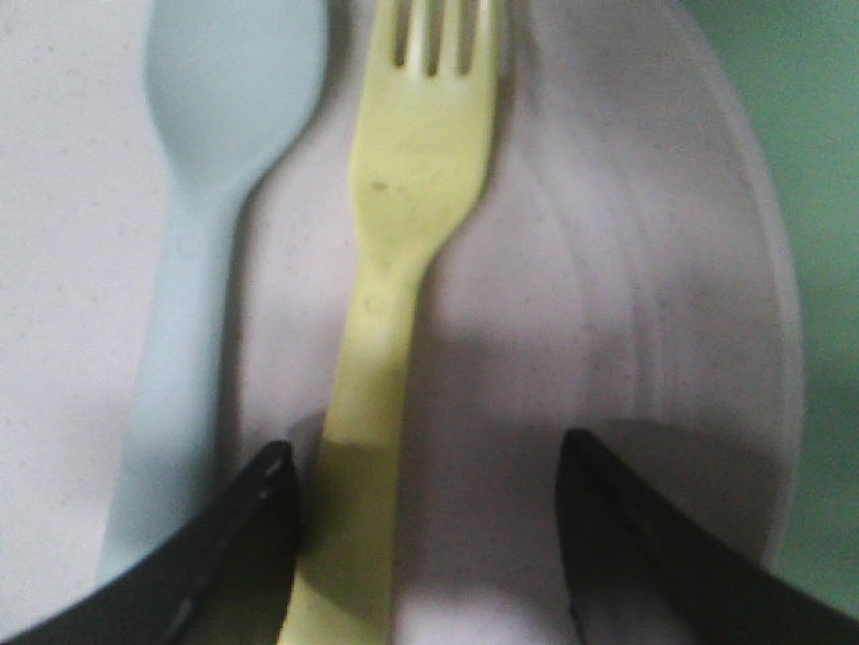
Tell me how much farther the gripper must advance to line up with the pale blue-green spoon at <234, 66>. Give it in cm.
2.1 centimeters

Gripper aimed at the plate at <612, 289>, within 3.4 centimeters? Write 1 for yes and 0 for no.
0

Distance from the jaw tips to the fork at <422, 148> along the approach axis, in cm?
1.6 centimeters

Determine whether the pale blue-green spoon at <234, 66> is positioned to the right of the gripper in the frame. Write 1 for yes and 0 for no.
0

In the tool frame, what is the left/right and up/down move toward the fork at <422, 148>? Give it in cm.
left 0.4 centimeters / up 5.7 centimeters

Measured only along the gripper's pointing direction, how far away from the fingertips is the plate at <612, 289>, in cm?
1.6 centimeters

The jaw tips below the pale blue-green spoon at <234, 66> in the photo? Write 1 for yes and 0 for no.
1

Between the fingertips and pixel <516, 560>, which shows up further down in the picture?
pixel <516, 560>

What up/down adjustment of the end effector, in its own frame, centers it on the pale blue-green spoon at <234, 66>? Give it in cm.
up 6.9 centimeters

